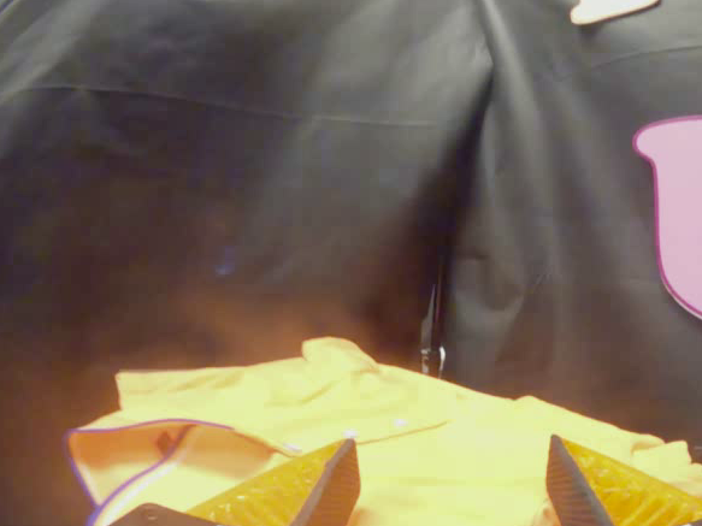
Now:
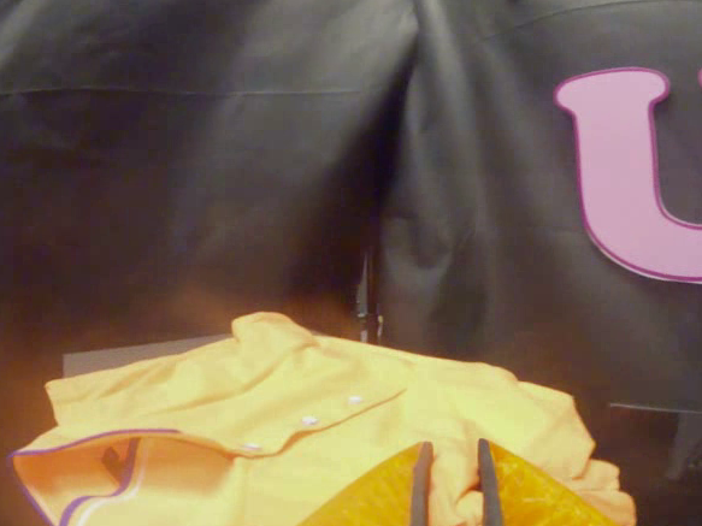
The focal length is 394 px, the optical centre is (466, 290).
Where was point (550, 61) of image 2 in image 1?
[628, 106]
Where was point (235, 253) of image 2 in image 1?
[304, 282]
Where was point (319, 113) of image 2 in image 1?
[397, 146]
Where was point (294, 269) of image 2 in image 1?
[364, 301]
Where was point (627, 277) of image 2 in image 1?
[700, 326]
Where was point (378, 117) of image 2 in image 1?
[454, 153]
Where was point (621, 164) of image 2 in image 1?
[699, 213]
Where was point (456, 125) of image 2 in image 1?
[534, 167]
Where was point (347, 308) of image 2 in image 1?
[412, 342]
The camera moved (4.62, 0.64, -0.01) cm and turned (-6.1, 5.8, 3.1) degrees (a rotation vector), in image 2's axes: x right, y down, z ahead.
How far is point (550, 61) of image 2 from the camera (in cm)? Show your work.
Same point in image 1: (628, 106)
Lens distortion: too large to triangulate
Depth by eye ≈ 43.8 cm
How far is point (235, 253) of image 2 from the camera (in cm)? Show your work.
Same point in image 1: (304, 282)
Lens distortion: too large to triangulate
Depth by eye ≈ 47.4 cm
